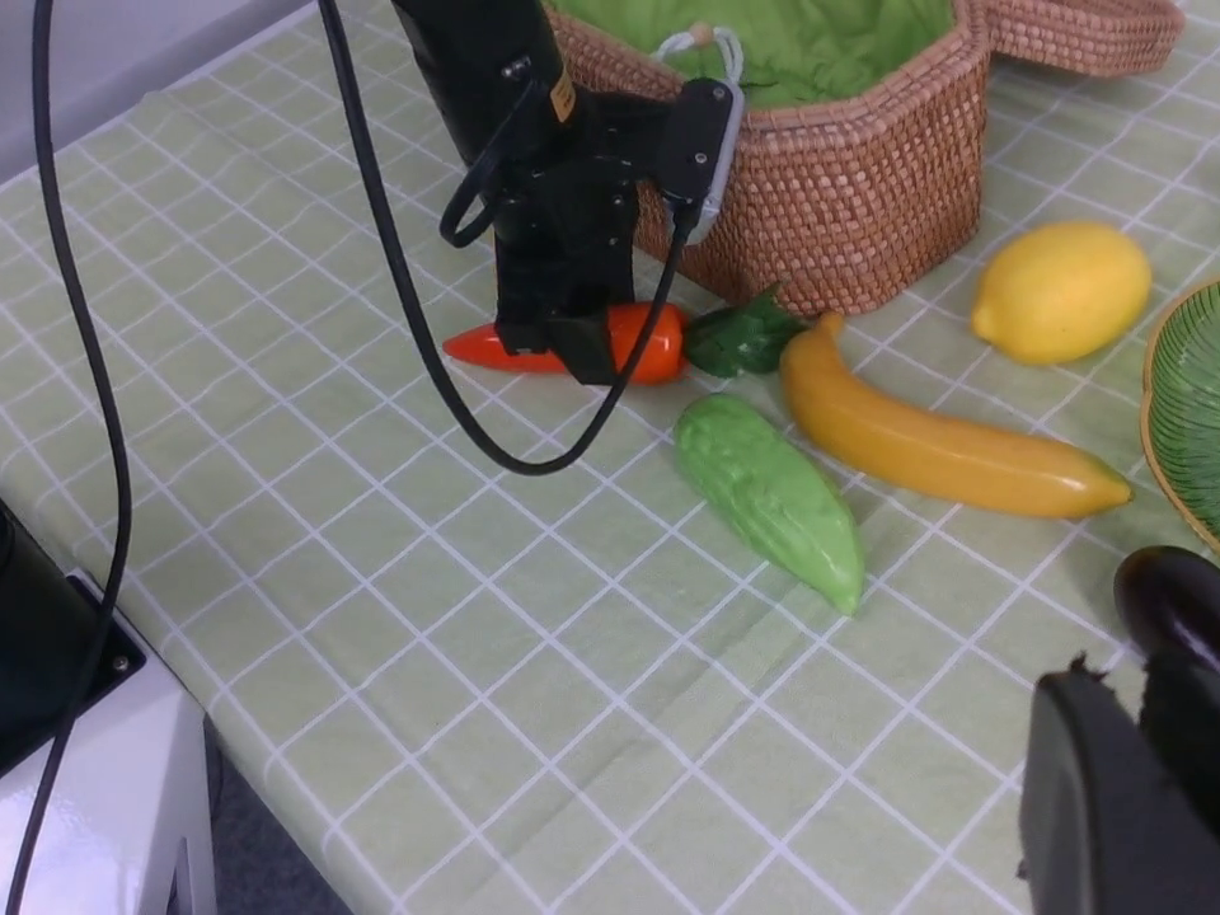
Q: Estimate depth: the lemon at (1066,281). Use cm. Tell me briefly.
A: Close to 55.7cm.
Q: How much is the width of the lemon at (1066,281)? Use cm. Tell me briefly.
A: Somewhere near 8.2cm.
